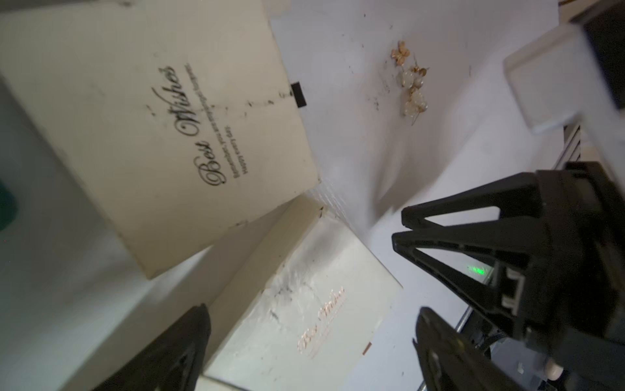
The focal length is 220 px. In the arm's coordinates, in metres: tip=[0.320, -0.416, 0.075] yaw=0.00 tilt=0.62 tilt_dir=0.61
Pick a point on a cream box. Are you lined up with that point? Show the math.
Cream box: at (304, 305)
Where the gripper would land if lowered vertically: (294, 296)
Error right in the image: about 0.006 m
Error up in the image: about -0.007 m
Image right, in the arm's axes = (cos(yaw), sin(yaw)) = (cos(0.00), sin(0.00)) = (1.000, 0.000)
Image up, in the arm's axes = (-sin(yaw), cos(yaw)) = (0.000, 1.000)
Move = error right * image right + error up * image up = 0.006 * (1.000, 0.000) + (-0.007) * (0.000, 1.000) = (0.006, -0.007) m
Target = tip + move = (0.320, -0.416) + (0.006, -0.007) = (0.326, -0.423) m
Length of the move = sqrt(0.006^2 + (-0.007)^2) = 0.009 m
Lined up (within 0.02 m)? 0.009 < 0.02, so yes
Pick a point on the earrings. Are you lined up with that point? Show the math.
Earrings: at (410, 84)
Where the gripper would land if lowered vertically: (294, 296)
Error right in the image: about 0.108 m
Error up in the image: about 0.117 m
Image right, in the arm's axes = (cos(yaw), sin(yaw)) = (cos(0.00), sin(0.00)) = (1.000, 0.000)
Image up, in the arm's axes = (-sin(yaw), cos(yaw)) = (0.000, 1.000)
Move = error right * image right + error up * image up = 0.108 * (1.000, 0.000) + 0.117 * (0.000, 1.000) = (0.108, 0.117) m
Target = tip + move = (0.320, -0.416) + (0.108, 0.117) = (0.428, -0.299) m
Length of the move = sqrt(0.108^2 + 0.117^2) = 0.159 m
Lined up (within 0.02 m)? 0.159 >= 0.02, so no
